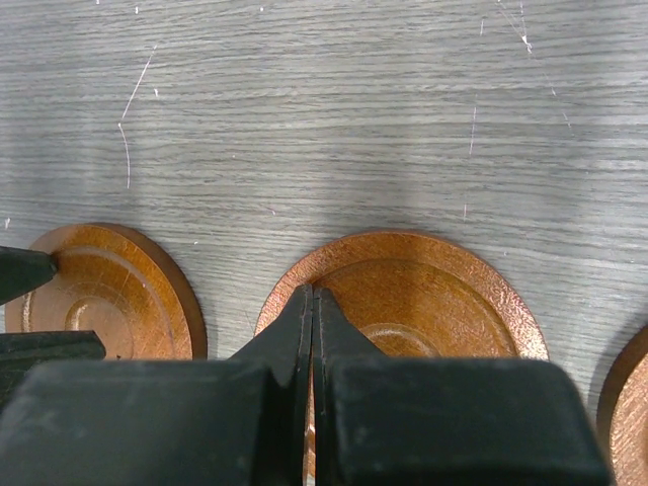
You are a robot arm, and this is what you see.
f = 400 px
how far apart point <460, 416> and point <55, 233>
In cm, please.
20.3 cm.
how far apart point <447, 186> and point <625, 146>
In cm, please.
5.6 cm.
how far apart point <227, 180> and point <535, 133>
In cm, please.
11.7 cm.
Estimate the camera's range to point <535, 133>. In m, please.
0.133 m.
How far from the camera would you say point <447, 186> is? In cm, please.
14.3 cm.
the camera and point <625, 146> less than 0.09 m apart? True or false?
False.
